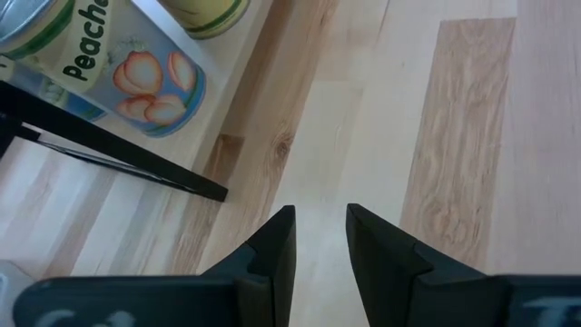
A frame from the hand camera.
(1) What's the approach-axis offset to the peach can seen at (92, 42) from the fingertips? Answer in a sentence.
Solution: Along the tool axis, the peach can seen at (92, 42) sits beyond the tool tip by 6.2 cm.
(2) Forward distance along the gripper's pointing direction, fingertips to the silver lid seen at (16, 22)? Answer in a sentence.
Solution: The fingertips would come level with the silver lid seen at (16, 22) after a forward move of 4.4 cm.
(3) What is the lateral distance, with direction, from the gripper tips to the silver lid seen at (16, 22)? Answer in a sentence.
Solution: Lining my fingers up with the silver lid seen at (16, 22) takes a sideways move of 13.0 cm left.
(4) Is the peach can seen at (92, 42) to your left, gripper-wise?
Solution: yes
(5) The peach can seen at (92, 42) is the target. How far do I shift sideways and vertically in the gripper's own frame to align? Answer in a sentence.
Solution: In the tool frame, pointing the fingers straight at the peach can seen at (92, 42) calls for a shift of 11.1 cm left and 6.4 cm up.
